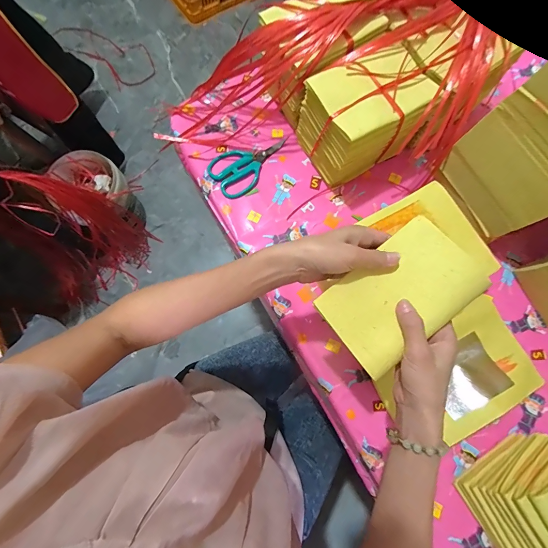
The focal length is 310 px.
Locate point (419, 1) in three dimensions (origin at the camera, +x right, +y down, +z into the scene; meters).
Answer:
(0.215, -0.404, 0.457)

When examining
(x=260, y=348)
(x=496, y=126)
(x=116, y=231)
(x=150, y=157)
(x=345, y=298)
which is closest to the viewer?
(x=345, y=298)

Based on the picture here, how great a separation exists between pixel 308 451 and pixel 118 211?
102.3 centimetres

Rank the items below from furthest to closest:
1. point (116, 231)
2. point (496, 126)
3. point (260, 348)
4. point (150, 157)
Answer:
point (150, 157), point (116, 231), point (260, 348), point (496, 126)

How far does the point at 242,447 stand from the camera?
1.066ft

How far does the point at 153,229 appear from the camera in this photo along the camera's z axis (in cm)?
130.5

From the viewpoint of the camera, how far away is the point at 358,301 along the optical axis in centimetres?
33.8

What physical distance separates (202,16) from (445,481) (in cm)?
194.8

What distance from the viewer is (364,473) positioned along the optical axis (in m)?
0.47

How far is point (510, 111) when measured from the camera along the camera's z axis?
386mm

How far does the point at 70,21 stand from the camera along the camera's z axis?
152.7 centimetres

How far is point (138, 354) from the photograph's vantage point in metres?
0.82

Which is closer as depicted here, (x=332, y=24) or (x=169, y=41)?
(x=332, y=24)

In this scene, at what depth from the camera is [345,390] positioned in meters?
0.46

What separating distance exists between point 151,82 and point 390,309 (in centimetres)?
158.0

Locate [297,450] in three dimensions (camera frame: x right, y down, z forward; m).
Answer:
(0.042, 0.325, 0.567)

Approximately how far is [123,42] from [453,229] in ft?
6.14

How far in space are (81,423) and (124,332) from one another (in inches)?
5.13

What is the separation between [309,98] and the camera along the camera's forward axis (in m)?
0.46

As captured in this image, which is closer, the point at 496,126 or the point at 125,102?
the point at 496,126

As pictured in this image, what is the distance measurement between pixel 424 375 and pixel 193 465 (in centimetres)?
22.4

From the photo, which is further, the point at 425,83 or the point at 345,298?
the point at 425,83

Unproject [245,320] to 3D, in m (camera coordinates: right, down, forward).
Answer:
(-0.114, 0.189, 1.245)
